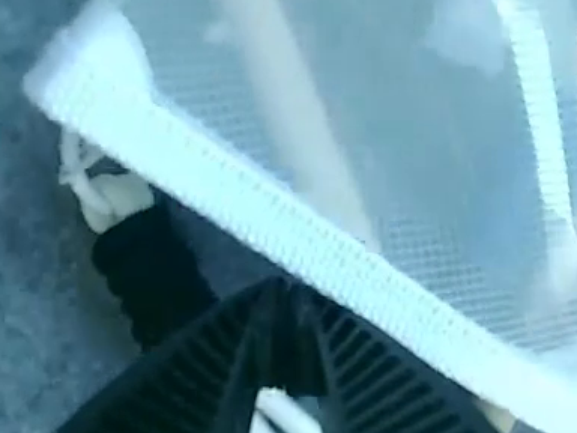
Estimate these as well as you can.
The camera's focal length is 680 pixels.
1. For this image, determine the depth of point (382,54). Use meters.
0.141 meters
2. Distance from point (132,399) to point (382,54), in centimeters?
8.4 centimeters
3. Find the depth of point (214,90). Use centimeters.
14.1 centimeters
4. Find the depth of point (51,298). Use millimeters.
149 millimeters
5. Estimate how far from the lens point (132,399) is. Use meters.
0.098 meters
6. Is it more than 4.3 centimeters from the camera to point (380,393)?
Yes
